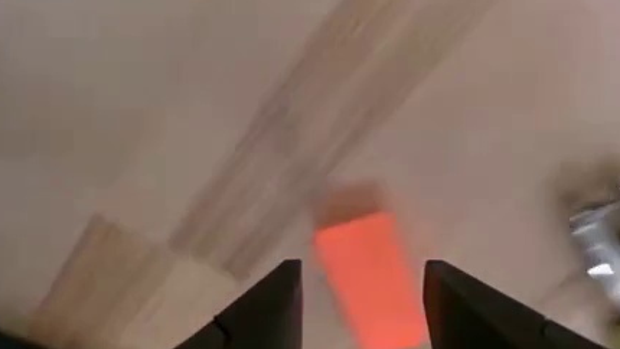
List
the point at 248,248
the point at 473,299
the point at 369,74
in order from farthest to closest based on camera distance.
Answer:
1. the point at 248,248
2. the point at 369,74
3. the point at 473,299

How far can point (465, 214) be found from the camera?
0.413 ft

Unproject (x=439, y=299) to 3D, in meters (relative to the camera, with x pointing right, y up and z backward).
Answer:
(0.026, -0.025, -0.093)

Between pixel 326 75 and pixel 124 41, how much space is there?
0.045 meters

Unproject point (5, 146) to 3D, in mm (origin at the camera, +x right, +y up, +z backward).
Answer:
(-75, 7, -118)

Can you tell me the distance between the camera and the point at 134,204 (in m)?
0.126

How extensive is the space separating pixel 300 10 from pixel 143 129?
4.7cm

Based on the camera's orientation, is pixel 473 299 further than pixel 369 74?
No

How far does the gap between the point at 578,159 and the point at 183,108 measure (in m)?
0.099

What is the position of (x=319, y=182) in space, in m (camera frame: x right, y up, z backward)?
(0.003, -0.002, -0.122)

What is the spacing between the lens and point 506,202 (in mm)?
124

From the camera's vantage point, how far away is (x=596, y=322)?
147mm

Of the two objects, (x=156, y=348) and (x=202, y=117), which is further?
(x=156, y=348)

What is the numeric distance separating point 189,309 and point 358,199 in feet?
0.216

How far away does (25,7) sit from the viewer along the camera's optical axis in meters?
0.101

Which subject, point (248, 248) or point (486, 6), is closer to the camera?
point (486, 6)

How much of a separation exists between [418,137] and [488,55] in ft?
0.079

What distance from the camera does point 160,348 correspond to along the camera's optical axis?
0.512 ft

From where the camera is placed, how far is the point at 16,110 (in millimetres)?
113

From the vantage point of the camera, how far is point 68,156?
4.69 inches

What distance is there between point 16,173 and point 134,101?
4.0 cm

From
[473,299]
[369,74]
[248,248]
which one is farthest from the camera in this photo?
[248,248]

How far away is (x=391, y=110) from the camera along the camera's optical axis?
0.365ft
